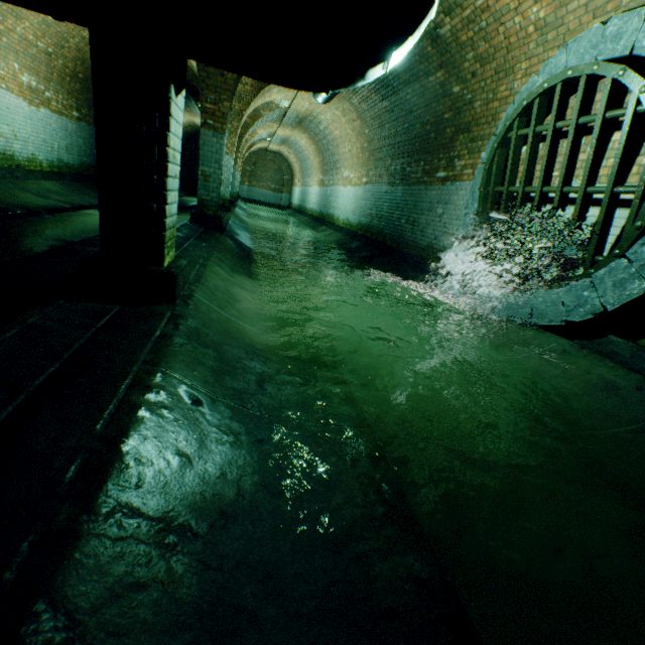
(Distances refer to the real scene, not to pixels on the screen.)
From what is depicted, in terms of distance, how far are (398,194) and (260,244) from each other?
159 inches

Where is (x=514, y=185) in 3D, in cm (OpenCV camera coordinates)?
(282, -201, 474)

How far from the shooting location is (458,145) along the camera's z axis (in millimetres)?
6465

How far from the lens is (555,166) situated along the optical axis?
4.42 meters

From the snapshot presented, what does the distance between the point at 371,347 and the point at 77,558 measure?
10.3 feet

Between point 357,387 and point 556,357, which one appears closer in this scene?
point 357,387

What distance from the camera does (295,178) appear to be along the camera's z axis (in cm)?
2717

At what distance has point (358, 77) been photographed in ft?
8.79

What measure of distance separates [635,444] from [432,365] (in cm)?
168

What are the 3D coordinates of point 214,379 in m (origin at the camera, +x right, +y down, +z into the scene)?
(-0.63, 0.33, 1.89)

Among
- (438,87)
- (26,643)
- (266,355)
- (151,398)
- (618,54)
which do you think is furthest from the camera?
(438,87)

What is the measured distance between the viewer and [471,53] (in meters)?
5.41

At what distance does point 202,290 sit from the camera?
293 centimetres

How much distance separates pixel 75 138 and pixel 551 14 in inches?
510

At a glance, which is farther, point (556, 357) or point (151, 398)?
point (556, 357)

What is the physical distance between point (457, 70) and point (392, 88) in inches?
97.8

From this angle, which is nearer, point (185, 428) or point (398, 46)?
point (185, 428)

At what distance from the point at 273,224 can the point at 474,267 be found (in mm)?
12801

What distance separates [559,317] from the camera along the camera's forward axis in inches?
152

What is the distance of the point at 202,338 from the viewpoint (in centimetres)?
219

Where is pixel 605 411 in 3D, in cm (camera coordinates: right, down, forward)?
(252, 79, 287)

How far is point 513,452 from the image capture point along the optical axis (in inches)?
93.2

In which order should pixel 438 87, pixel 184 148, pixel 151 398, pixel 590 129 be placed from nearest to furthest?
1. pixel 151 398
2. pixel 590 129
3. pixel 438 87
4. pixel 184 148
